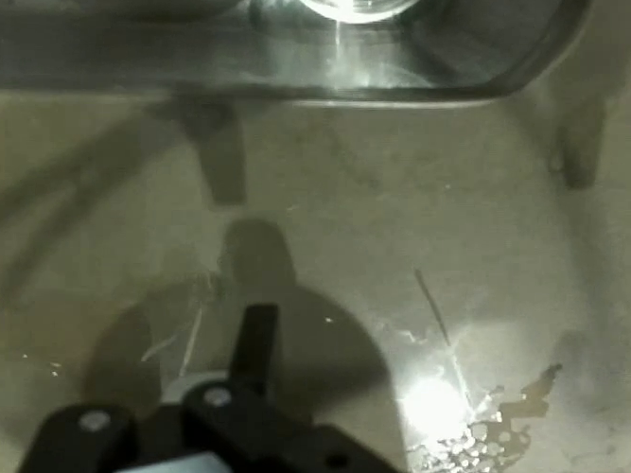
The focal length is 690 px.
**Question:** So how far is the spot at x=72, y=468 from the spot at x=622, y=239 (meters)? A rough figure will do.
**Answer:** about 0.16 meters

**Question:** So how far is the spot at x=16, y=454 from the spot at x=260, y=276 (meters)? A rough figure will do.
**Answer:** about 0.10 meters

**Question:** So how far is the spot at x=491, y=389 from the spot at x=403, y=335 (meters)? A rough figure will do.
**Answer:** about 0.03 meters

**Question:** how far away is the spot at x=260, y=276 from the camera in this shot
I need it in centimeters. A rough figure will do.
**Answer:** about 20 centimeters

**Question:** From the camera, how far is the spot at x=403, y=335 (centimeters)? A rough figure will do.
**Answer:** about 20 centimeters

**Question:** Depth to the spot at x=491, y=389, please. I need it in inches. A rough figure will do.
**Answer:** about 8 inches

